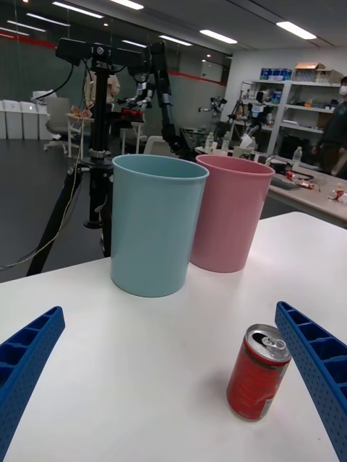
Could a parallel gripper set to 250 mm close around the light blue bin seen at (155, 212)? -> yep
How big is the light blue bin seen at (155, 212) along its longest side, in mm? -> 266
Give the depth of the pink bin seen at (233, 199) relative to the camera. (Unit: mm) -> 540
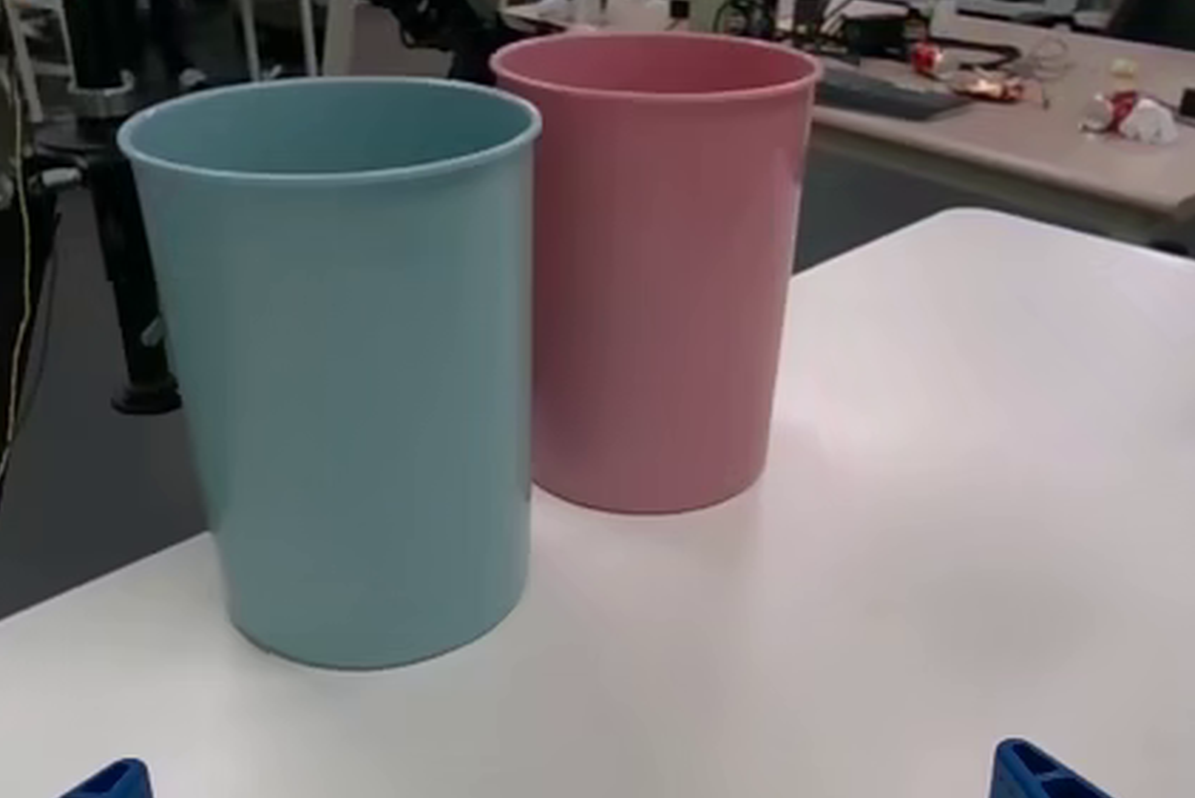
Give the depth of the pink bin seen at (665, 208) relative to the camera. (Unit: mm) -> 511
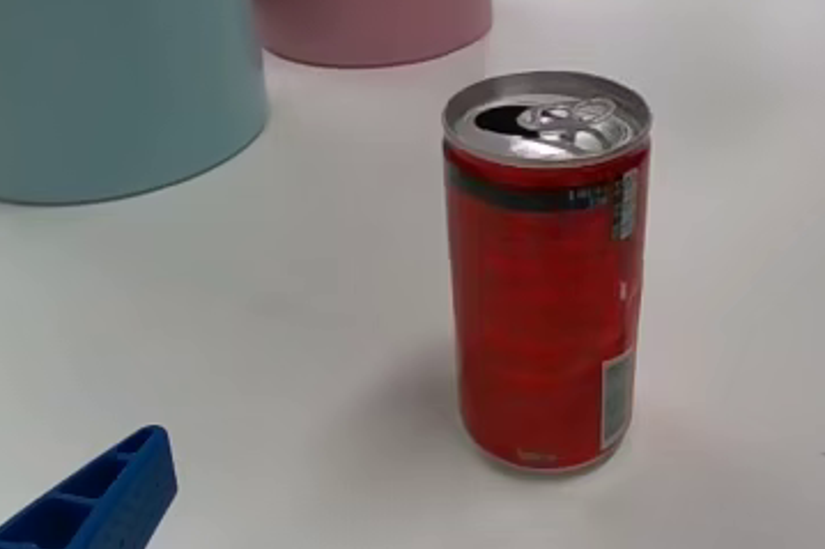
Give the depth of the can seen at (545, 203) relative to the camera. (Unit: mm) -> 209
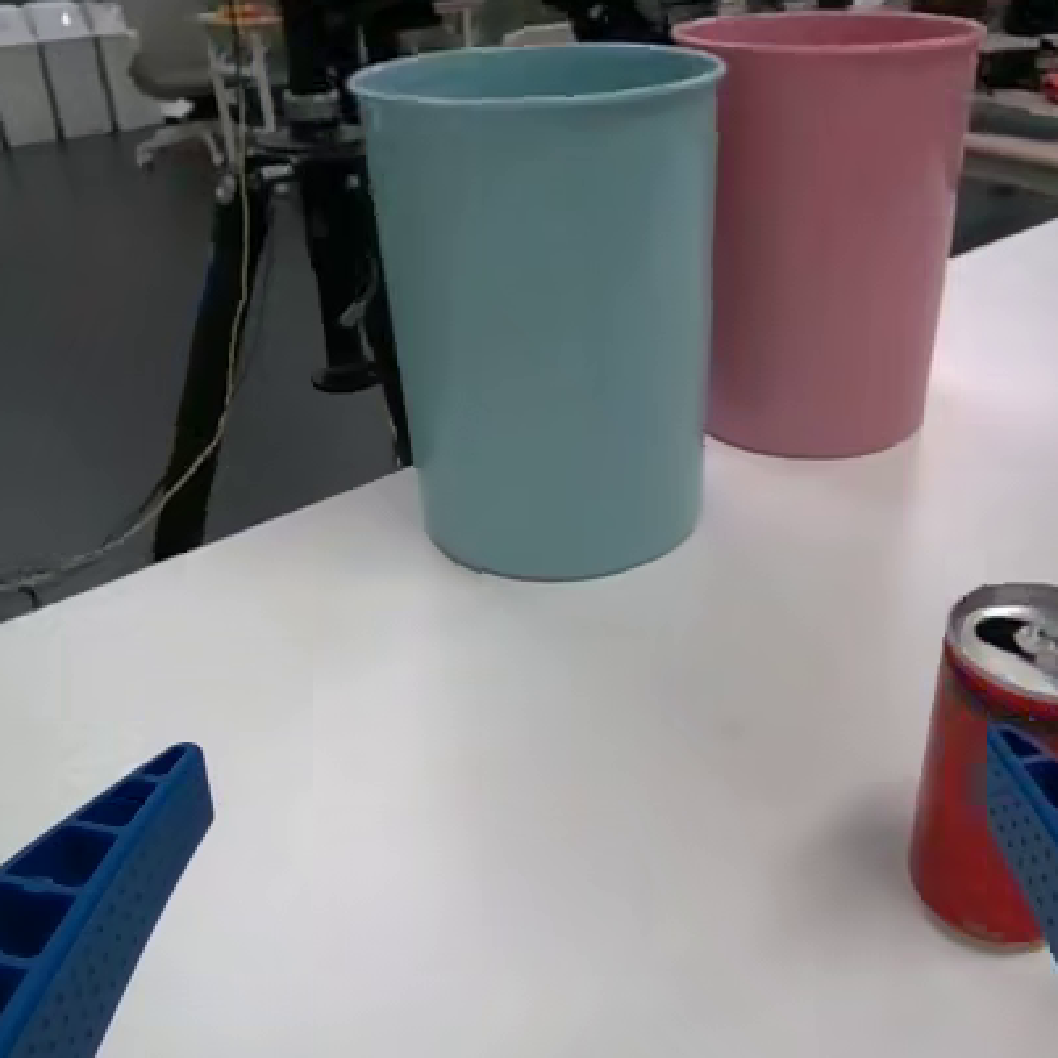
Give the depth of the light blue bin seen at (548, 267) relative to the camera. (Unit: mm) -> 414
